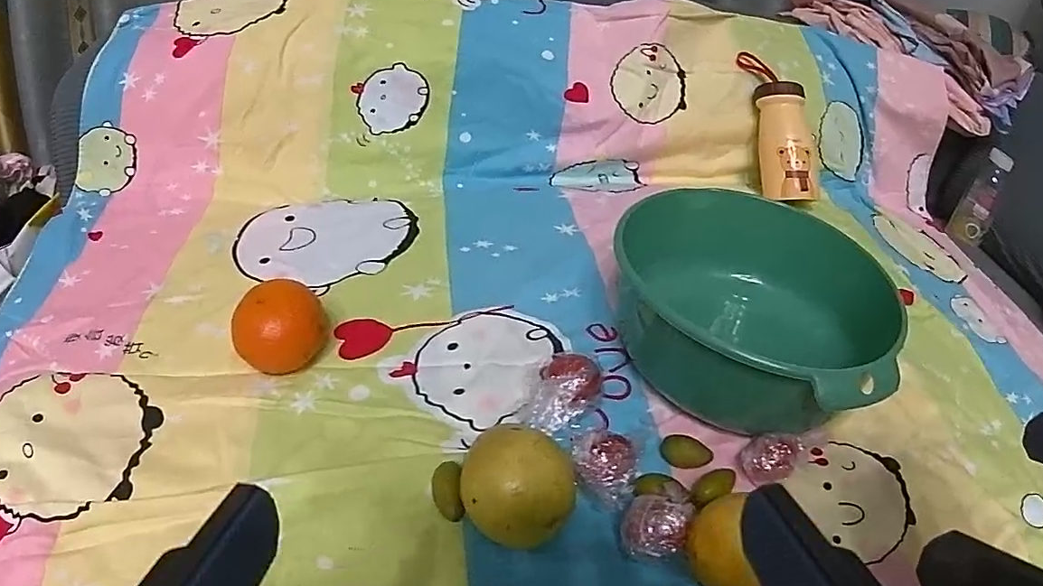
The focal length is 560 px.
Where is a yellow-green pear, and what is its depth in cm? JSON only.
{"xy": [518, 486], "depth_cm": 24.1}
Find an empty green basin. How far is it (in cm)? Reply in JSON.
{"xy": [757, 302], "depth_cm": 42.1}
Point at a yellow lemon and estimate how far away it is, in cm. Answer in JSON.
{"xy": [723, 546], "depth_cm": 22.3}
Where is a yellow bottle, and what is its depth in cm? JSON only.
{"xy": [783, 151], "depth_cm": 54.3}
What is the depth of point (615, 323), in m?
0.399
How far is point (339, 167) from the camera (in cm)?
54.6
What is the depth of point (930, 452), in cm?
30.7
